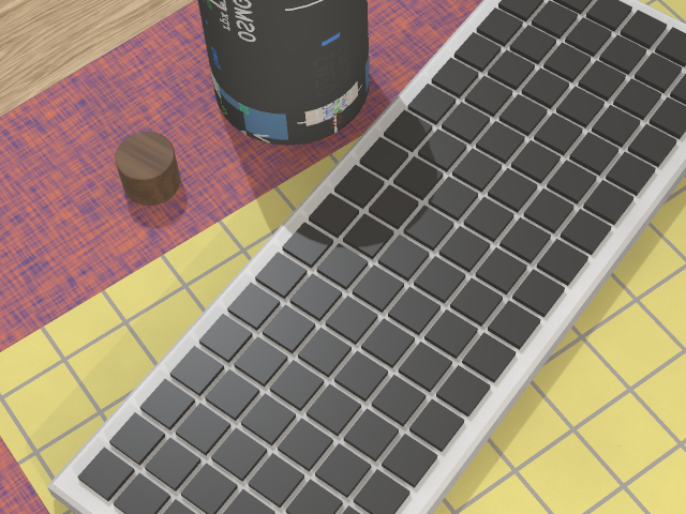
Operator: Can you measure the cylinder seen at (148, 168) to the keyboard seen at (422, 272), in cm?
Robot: 13.4
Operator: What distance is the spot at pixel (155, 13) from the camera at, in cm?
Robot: 177.1
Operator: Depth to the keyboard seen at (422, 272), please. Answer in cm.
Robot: 60.5
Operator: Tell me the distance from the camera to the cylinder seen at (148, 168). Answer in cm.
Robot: 63.3
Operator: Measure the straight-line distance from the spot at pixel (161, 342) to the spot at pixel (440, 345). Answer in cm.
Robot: 12.2
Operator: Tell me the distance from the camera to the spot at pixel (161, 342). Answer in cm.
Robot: 61.1
